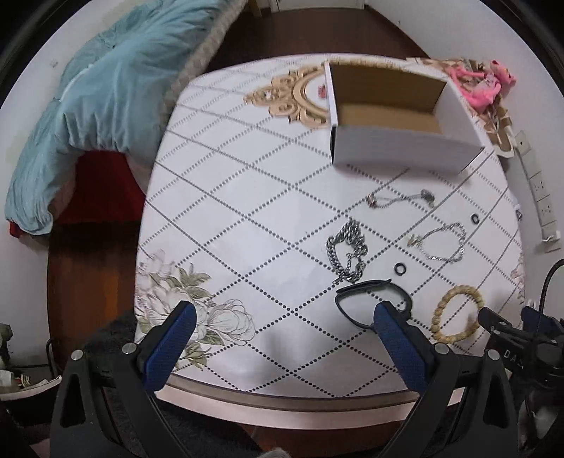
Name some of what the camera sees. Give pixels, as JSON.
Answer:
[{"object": "wooden bead bracelet", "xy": [458, 314]}, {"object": "chunky silver chain", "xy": [347, 250]}, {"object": "power strip", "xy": [536, 190]}, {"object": "black wristband", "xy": [374, 303]}, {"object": "blue quilt", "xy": [88, 123]}, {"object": "thin necklace", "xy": [398, 199]}]

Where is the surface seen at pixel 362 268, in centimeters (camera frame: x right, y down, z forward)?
(7.9, 3.0, 20.8)

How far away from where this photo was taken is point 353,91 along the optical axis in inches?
9.25

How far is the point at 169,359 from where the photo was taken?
7.4cm

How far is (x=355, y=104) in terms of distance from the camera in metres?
0.253

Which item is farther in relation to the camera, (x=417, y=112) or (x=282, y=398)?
(x=417, y=112)

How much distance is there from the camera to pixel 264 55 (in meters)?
0.937

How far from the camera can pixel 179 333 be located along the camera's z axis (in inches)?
3.39

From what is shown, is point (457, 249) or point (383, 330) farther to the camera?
point (457, 249)

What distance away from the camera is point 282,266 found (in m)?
0.223

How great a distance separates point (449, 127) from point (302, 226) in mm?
252

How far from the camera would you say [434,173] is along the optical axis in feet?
0.712

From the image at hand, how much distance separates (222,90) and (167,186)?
7.87 inches

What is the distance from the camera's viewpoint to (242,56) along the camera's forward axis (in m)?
0.974

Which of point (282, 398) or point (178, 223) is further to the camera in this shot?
point (178, 223)

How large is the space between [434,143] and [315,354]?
24.9cm

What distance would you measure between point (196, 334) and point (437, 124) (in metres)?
0.434

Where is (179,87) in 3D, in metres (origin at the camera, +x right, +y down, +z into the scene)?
(-0.237, -0.344, 0.360)
